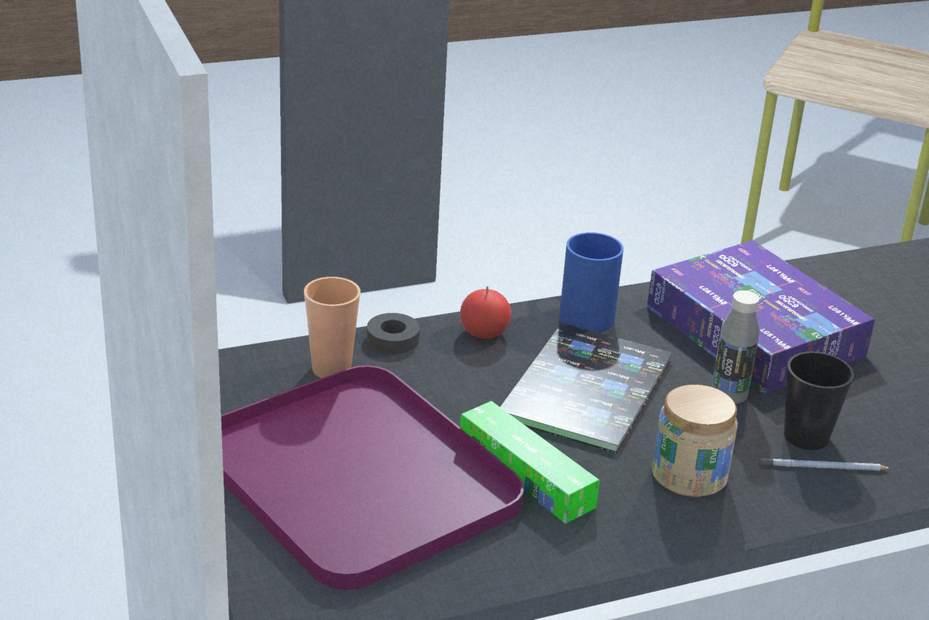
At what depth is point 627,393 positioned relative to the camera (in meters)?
1.808

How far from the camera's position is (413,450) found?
1.704 metres

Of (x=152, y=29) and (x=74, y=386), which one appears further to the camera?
(x=74, y=386)

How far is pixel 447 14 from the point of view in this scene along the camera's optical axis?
10.692 feet

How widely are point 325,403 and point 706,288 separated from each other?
52.0 centimetres

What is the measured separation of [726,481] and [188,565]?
2.007ft

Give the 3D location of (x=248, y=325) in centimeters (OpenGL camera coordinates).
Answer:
(-48.7, -3.5, -340.9)

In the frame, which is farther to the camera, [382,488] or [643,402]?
[643,402]

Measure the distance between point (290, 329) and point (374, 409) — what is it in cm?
166.2

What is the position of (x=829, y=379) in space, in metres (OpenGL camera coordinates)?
(0.424, -0.081, -1.758)

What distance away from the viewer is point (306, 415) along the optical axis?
5.742ft

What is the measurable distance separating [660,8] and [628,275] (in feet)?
5.716

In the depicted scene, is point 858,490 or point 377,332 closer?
point 858,490

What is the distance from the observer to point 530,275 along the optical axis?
366.6 centimetres

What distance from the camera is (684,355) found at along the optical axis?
6.258ft

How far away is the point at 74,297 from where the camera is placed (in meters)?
3.472

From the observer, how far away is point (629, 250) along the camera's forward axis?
149.48 inches
